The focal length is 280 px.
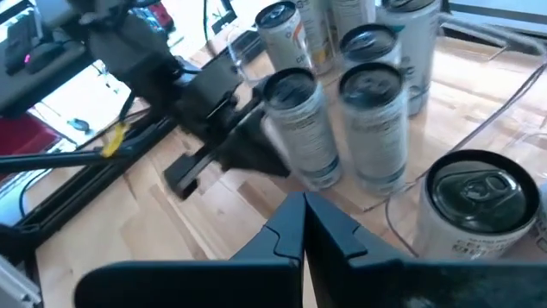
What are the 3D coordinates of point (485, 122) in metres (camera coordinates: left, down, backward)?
(-0.265, -0.039, -0.341)

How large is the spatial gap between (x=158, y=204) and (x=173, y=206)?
33 millimetres

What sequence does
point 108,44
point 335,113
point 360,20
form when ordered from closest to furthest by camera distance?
point 108,44 → point 360,20 → point 335,113

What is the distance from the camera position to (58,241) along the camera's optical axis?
0.489 meters

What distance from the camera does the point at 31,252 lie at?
0.491 meters

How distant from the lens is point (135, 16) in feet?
0.847

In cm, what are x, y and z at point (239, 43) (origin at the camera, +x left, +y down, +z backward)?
(7.7, -25.2, -64.1)

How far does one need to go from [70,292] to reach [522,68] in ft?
2.334

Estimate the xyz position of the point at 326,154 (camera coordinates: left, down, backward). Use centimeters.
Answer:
(-5.9, 0.0, -31.1)

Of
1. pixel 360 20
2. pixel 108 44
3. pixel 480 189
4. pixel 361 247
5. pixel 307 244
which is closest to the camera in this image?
pixel 361 247

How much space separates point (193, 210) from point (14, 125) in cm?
201.0

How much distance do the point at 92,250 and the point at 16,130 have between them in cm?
188.7

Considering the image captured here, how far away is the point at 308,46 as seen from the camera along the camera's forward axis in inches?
16.37

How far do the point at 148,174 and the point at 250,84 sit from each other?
0.252 meters

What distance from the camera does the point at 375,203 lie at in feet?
1.095

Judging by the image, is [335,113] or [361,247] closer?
[361,247]

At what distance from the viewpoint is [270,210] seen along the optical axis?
0.378 meters

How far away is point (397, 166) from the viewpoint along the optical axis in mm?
289

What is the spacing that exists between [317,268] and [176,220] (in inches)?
15.08

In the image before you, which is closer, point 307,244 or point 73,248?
point 307,244

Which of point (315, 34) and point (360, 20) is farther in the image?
point (315, 34)

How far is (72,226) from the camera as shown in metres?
0.497

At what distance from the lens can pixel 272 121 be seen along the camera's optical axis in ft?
0.898
